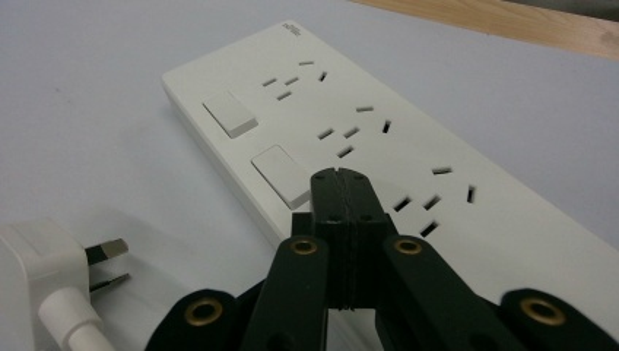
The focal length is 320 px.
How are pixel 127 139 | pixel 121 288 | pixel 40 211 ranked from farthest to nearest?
pixel 127 139 → pixel 40 211 → pixel 121 288

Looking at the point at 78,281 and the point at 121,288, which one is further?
the point at 121,288

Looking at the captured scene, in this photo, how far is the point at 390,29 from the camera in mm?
222

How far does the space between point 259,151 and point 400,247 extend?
0.076 m

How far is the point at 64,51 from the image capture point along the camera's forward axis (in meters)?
0.218

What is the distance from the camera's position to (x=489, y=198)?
11.5 centimetres

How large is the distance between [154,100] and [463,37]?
0.205 meters

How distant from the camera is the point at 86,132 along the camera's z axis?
17.4cm

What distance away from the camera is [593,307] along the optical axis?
93 mm

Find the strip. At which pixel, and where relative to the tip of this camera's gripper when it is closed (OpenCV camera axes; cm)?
(380, 138), offset (2.1, -2.4, 2.0)

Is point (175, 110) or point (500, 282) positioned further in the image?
point (175, 110)

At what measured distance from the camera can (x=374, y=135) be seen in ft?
0.438

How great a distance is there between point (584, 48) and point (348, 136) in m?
0.231

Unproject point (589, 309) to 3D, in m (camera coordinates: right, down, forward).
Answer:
(0.083, 0.039, 0.093)

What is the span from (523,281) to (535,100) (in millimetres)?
127

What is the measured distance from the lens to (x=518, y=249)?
10.4 cm

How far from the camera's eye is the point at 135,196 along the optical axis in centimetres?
14.9

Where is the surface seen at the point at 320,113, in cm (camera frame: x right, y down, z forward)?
(0.6, -2.8, 14.2)
